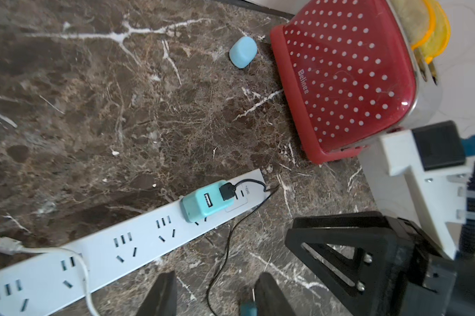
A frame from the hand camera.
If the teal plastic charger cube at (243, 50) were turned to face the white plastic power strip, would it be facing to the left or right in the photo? left
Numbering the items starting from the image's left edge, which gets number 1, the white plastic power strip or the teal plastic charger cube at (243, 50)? the white plastic power strip
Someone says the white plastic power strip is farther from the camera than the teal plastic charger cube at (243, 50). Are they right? no
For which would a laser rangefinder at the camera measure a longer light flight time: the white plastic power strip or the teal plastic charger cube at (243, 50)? the teal plastic charger cube
